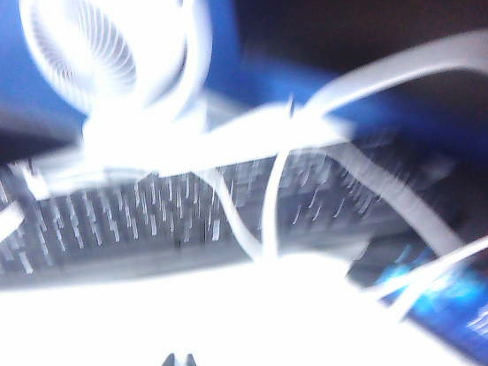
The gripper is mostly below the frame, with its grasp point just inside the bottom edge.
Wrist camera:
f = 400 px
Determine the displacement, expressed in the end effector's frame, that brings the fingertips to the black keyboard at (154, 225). Left: 0.056 metres, down: 0.135 metres, forward: 0.251 metres.
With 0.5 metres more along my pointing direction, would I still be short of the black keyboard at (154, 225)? No.
